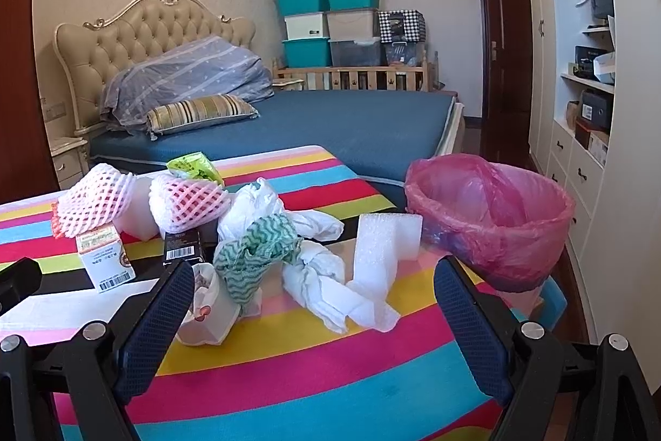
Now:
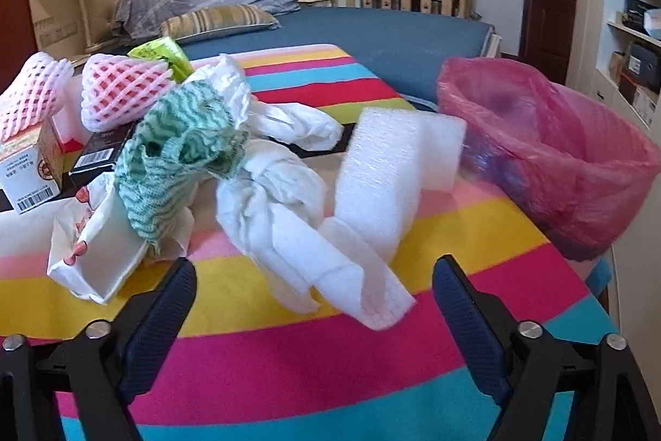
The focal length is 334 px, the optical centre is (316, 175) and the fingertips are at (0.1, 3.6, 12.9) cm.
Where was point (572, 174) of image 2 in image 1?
[497, 238]
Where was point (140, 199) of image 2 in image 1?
[242, 279]
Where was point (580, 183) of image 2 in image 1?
[504, 242]
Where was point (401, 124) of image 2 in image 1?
[383, 224]
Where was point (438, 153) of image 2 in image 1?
[407, 239]
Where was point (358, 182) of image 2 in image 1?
[364, 261]
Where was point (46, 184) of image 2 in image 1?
[125, 270]
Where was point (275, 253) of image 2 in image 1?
[324, 302]
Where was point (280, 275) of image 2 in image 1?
[328, 313]
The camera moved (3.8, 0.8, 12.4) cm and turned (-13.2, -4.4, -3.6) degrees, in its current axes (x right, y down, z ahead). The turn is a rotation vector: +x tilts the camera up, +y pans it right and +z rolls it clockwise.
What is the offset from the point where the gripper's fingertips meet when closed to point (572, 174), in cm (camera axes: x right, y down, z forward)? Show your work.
In image 1: (497, 238)
Lens distortion: too large to triangulate
Depth ≈ 16.7 cm
Right of the camera ≈ 16.4 cm
Down from the camera ≈ -0.1 cm
From the fingertips = (right, down, depth) − fingertips = (16.4, -0.1, 16.7) − (0.1, 3.6, 12.9) = (16.3, -3.7, 3.8) cm
Would closing now pinch that exact spot? no
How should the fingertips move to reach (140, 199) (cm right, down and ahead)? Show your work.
In image 1: (242, 279)
Lens distortion: too large to triangulate
Depth ≈ 13.7 cm
Right of the camera ≈ -8.0 cm
Down from the camera ≈ 1.1 cm
From the fingertips = (right, down, depth) − fingertips = (-8.0, 1.1, 13.7) − (0.1, 3.6, 12.9) = (-8.1, -2.5, 0.8) cm
Would closing now pinch that exact spot? no
